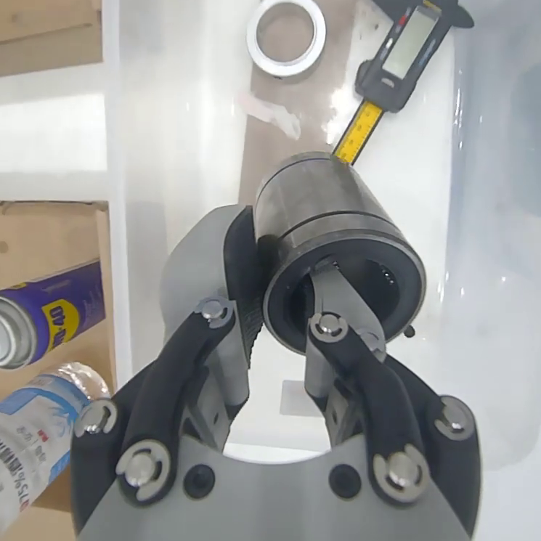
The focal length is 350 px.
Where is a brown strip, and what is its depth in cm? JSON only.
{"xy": [268, 155], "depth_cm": 23.9}
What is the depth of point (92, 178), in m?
0.261
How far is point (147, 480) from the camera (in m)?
0.058
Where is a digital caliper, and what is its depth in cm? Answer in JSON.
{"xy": [405, 47], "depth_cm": 20.3}
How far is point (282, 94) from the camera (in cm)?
23.2
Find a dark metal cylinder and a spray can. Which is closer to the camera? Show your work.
Dark metal cylinder: pixel (337, 214), depth ≈ 11.5 cm
Spray can: pixel (33, 316), depth ≈ 18.3 cm
Comparison: 11.5 < 18.3
Closer: dark metal cylinder
